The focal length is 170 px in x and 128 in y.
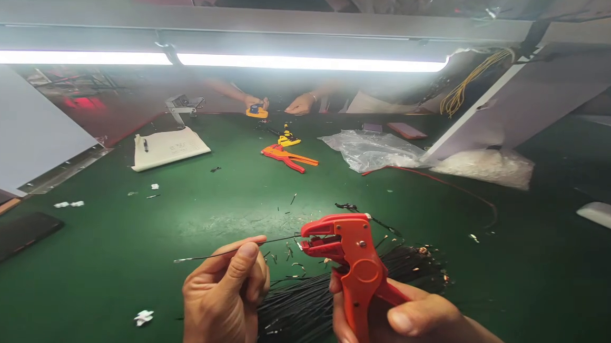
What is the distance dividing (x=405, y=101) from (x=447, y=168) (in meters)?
0.649

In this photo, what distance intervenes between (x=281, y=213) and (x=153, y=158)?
0.420 m

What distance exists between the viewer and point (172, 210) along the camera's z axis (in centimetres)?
32.9

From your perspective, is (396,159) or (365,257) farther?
(396,159)

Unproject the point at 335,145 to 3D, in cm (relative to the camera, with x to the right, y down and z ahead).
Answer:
(9.2, -11.0, 52.0)

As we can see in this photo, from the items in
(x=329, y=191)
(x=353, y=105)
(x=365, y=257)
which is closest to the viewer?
(x=365, y=257)

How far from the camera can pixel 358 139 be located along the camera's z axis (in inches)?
20.36

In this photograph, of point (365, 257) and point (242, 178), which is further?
point (242, 178)

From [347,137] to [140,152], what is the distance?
633 mm

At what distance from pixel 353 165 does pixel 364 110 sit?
752 mm

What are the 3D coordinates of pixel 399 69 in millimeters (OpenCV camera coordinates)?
(113, -164, 201)

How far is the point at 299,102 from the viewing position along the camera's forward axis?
584 millimetres

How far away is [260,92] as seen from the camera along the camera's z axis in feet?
2.154

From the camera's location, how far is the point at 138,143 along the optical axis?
0.490 metres

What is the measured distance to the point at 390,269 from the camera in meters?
0.275

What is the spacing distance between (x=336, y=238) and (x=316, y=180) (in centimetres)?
26.9

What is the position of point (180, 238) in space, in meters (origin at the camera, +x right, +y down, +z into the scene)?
(-0.221, 0.157, 0.286)

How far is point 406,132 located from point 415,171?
0.310m

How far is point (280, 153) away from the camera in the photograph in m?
0.487

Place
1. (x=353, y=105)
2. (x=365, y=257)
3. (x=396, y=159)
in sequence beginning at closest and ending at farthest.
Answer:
1. (x=365, y=257)
2. (x=396, y=159)
3. (x=353, y=105)

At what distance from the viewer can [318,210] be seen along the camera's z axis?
356mm

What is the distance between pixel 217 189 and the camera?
38.1 centimetres
